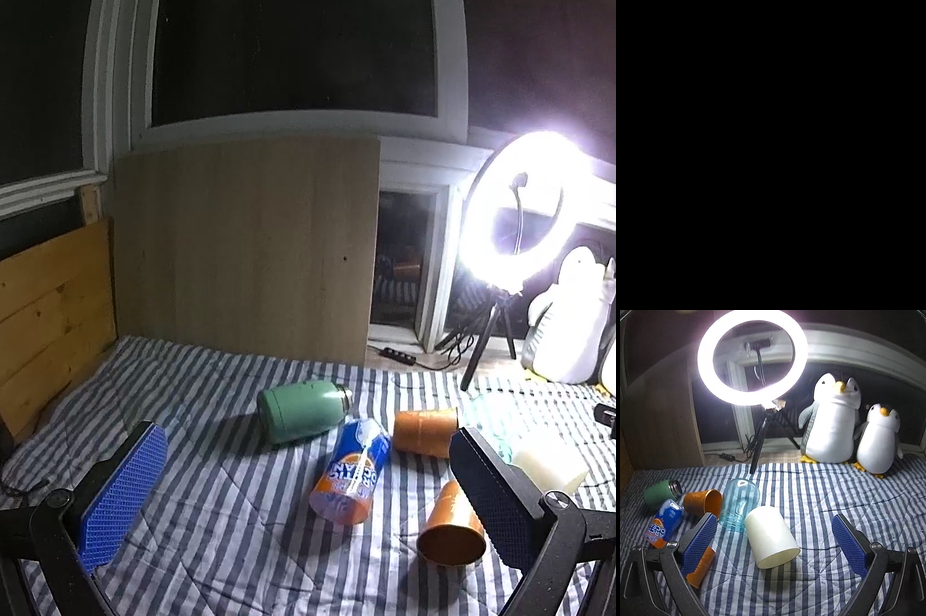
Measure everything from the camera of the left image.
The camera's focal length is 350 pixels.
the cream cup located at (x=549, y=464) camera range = 12 in
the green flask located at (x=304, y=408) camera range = 17 in
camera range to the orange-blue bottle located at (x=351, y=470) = 13 in
